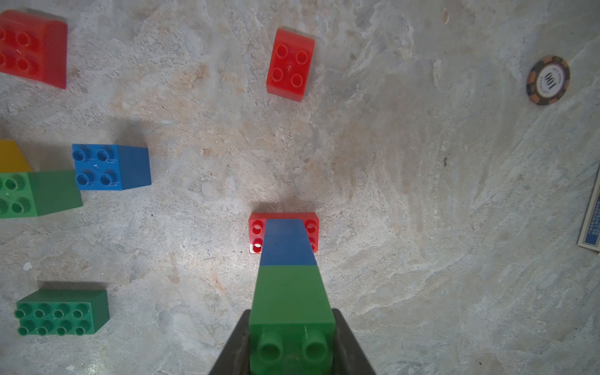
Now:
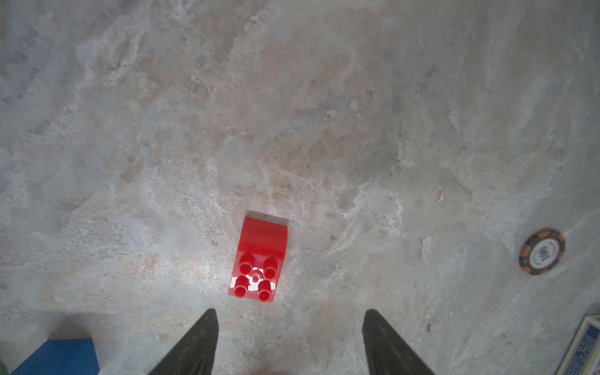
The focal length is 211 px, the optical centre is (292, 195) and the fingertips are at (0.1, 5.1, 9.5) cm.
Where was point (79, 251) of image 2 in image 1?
[145, 59]
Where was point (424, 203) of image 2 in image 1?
[432, 24]
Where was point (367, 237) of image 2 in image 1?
[383, 57]
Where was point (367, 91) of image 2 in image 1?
out of view
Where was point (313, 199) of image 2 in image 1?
[335, 17]
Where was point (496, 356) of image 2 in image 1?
[515, 202]
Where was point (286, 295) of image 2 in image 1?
[313, 115]
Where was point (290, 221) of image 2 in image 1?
[316, 38]
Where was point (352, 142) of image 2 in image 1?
out of view
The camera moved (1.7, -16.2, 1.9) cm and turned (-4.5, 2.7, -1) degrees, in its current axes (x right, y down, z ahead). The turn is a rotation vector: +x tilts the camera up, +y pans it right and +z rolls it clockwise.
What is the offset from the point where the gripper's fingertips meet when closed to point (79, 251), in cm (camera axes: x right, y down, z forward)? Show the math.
In image 1: (145, 59)
Lens distortion: small
Corrected for the turn = (145, 59) rotated by (4.5, -2.7, 1) degrees = (123, 26)
Shift in y = 26 − 251 = -225 px
Pixels from centre = 26 − 195 = -169 px
Depth = (focal length × move down − pixels from centre × move ahead) / shift = (211 × (-16.2) − (-169) × 1.9) / (-225) = (-3418.2 − (-321.1)) / (-225) = -3097.1 / (-225) = 13.8 cm
Right of the camera ≈ -14.0 cm
Down from the camera ≈ 3.4 cm
Offset = (right, down, depth) − fingertips = (-14.0, 3.4, 13.8) − (0.1, 5.1, 9.5) = (-14.1, -1.7, 4.3) cm
Between the fingers? no
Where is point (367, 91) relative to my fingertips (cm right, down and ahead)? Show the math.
In image 1: out of view, so can't triangulate
Depth by eye ≈ 14.2 cm
Right of the camera ≈ 5.1 cm
Down from the camera ≈ -6.6 cm
Offset = (right, down, depth) − fingertips = (5.1, -6.6, 14.2) − (0.1, 5.1, 9.5) = (5.0, -11.7, 4.7) cm
Between the fingers? no
